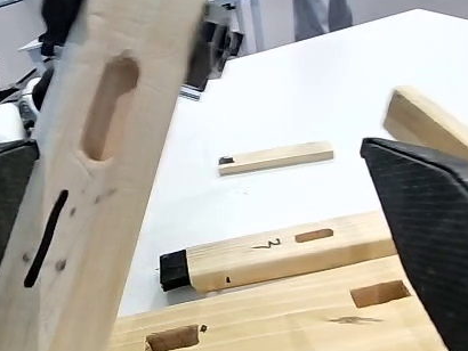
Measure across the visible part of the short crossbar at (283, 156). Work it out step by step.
Real span: about 13.3 cm
Endpoints: (218, 166), (332, 149)
Apparent span = sqrt((332 - 218)^2 + (166 - 149)^2) = 115 px
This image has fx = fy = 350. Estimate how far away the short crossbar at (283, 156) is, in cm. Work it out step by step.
Depth = focal length * real span / apparent span = 350 * 13.3 / 115 = 40.5 cm
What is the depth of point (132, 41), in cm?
10.9
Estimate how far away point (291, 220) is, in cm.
32.9
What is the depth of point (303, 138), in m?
0.450
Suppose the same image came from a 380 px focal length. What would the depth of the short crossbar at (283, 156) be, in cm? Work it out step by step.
Depth = focal length * real span / apparent span = 380 * 13.3 / 115 = 43.9 cm
